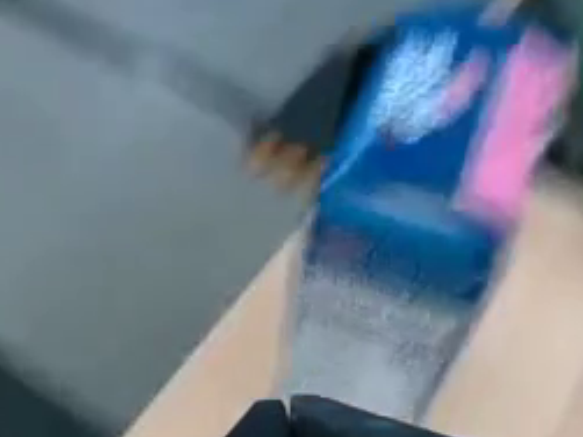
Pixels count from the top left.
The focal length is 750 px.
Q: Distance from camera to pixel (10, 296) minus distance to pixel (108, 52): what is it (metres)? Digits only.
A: -0.47
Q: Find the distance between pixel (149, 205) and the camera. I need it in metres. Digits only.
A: 1.58
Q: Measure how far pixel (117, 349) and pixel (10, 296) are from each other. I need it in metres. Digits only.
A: 0.25
